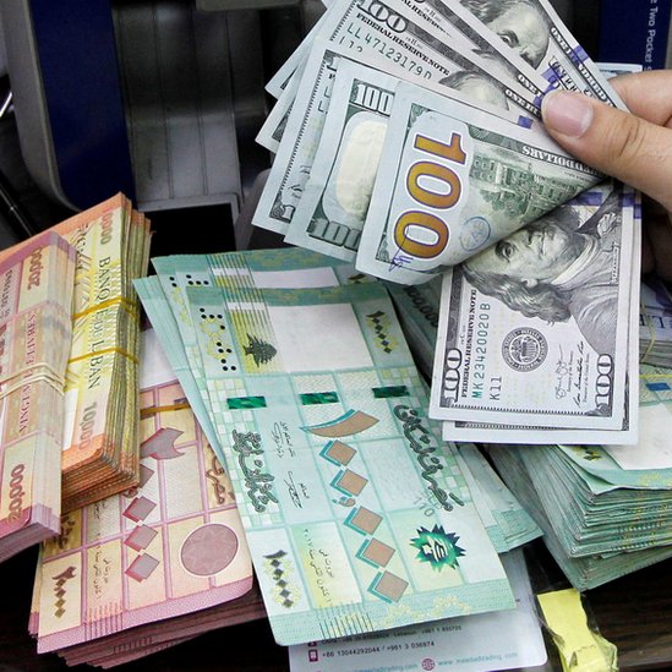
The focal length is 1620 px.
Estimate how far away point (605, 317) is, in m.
0.577
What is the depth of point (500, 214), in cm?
56.5
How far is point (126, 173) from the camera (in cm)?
66.2
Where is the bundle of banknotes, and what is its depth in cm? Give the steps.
Position in the image: (329, 447)
Edges: (205, 256), (443, 616)
Span in pixels = √((443 - 205)² + (616 - 256)²) = 432 px
True span ≈ 15.2 cm
Depth = focal length · true span / span in pixels = 1620 · 15.2 / 432 = 57.0 cm
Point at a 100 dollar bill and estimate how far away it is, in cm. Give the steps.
Position in the image: (542, 322)
Edges: (481, 420), (626, 192)
Span in pixels = √((626 - 481)² + (420 - 192)²) = 270 px
True span ≈ 9.6 cm
Depth = focal length · true span / span in pixels = 1620 · 9.6 / 270 = 57.6 cm
